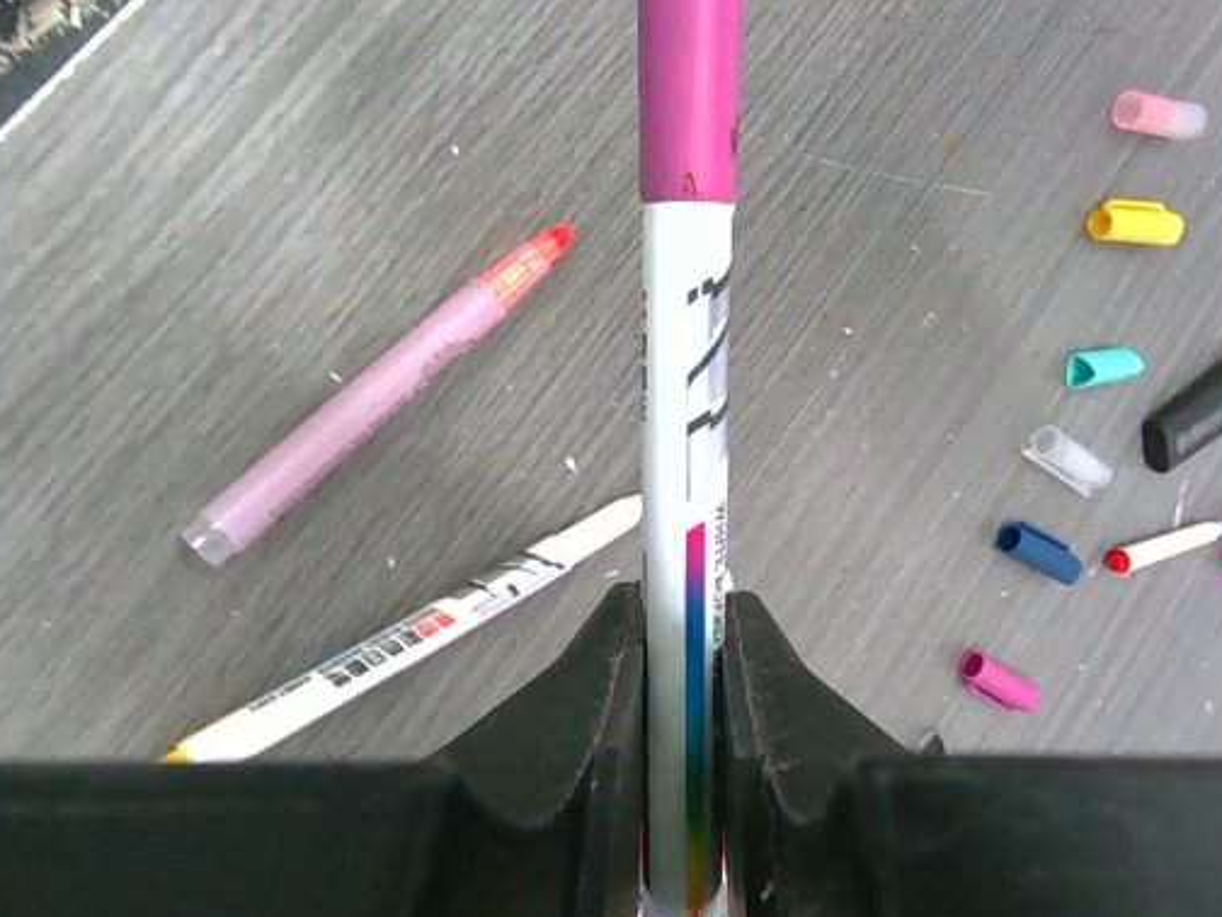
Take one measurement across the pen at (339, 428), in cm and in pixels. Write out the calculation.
Physical span ≈ 10.5 cm
Edges: (197, 552), (571, 228)
Apparent span = √((571 − 197)² + (552 − 228)²) = 495 px
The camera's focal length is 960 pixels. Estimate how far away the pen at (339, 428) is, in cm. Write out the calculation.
Depth = focal length × physical span ÷ apparent span = 960 × 10.5 ÷ 495 = 20.4 cm
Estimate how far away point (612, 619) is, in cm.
12.5
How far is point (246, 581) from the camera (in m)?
0.20
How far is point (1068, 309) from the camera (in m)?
0.33
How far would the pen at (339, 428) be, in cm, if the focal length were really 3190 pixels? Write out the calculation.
Depth = focal length × physical span ÷ apparent span = 3190 × 10.5 ÷ 495 = 67.7 cm
